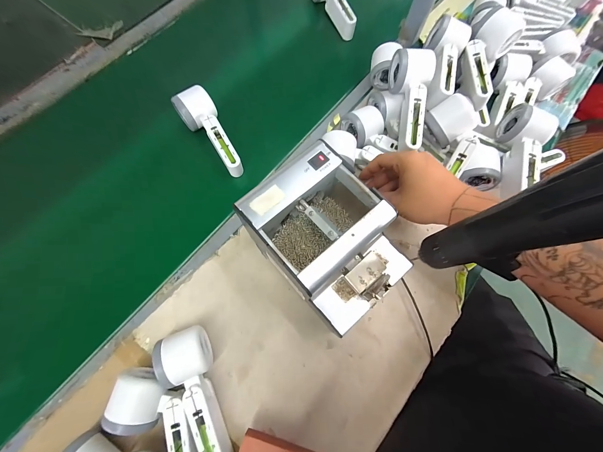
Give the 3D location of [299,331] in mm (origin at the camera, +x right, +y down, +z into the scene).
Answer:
(-3, 148, 366)

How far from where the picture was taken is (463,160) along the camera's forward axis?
37.5cm

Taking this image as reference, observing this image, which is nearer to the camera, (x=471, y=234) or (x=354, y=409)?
(x=471, y=234)

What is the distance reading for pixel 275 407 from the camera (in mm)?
338

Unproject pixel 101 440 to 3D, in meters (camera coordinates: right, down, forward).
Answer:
(-0.233, 0.250, 0.303)

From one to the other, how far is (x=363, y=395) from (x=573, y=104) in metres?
0.653

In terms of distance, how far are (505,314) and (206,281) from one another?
48.8 centimetres

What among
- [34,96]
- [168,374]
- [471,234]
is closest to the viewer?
[471,234]

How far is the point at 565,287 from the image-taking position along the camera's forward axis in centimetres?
25.0

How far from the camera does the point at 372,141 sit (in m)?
0.423

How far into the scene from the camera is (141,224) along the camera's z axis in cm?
48.9

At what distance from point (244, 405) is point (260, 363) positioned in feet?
0.170

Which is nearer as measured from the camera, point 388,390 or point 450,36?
point 388,390

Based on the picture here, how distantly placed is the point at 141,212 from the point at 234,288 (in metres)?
0.261

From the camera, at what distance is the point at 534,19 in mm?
529

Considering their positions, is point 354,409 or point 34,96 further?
point 34,96

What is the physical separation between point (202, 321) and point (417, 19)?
0.640 m

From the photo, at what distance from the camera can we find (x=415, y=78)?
1.315 feet

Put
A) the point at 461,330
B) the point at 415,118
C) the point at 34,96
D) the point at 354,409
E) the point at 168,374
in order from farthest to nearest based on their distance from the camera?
the point at 34,96
the point at 461,330
the point at 415,118
the point at 354,409
the point at 168,374

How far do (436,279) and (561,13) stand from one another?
0.640 metres

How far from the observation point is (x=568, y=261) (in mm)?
246

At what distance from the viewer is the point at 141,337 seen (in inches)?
13.52

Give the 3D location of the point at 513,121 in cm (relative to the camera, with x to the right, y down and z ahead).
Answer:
(33.2, -16.3, 40.6)
